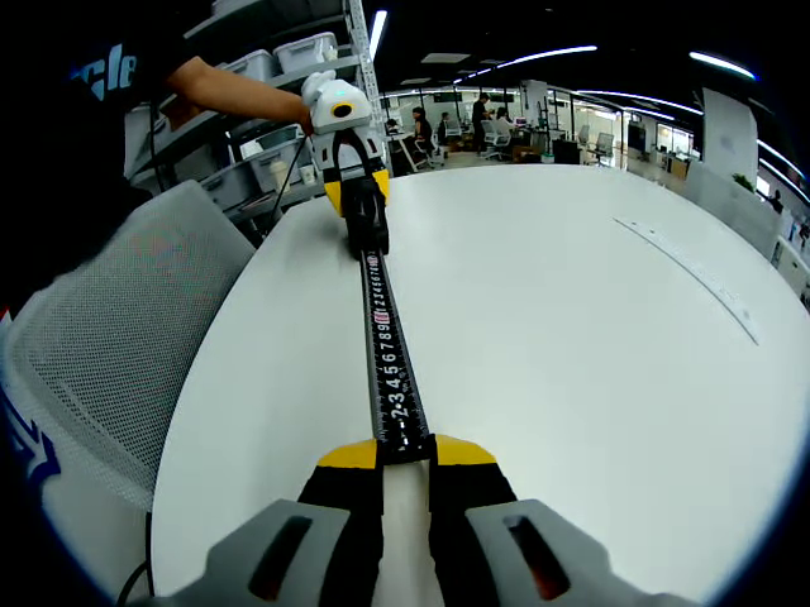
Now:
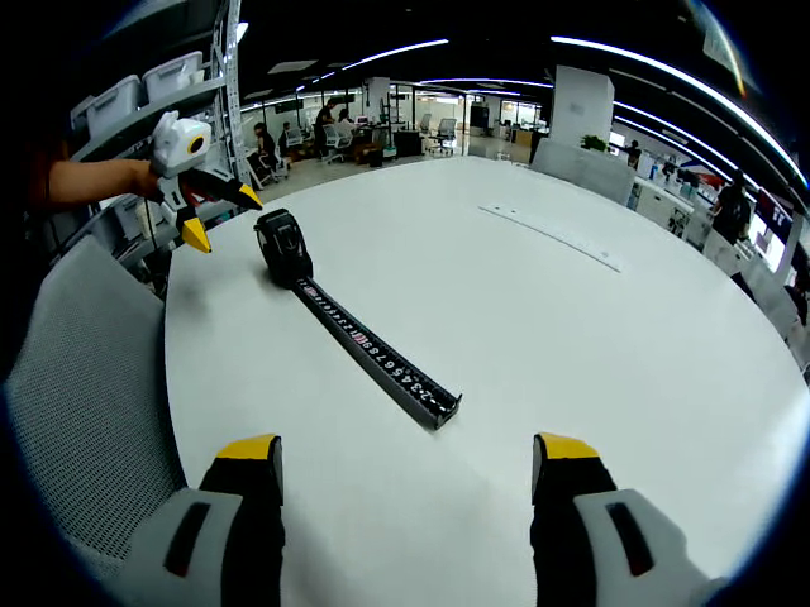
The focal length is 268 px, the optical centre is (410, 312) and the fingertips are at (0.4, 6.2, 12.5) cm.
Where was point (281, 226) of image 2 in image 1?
[360, 190]
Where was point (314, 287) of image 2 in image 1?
[379, 260]
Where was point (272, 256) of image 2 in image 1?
[350, 220]
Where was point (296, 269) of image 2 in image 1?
[370, 240]
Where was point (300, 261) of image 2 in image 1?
[375, 231]
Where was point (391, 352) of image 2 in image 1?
[402, 345]
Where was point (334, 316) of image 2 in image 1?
[375, 289]
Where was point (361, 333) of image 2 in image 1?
[388, 313]
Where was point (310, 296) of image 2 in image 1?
[368, 269]
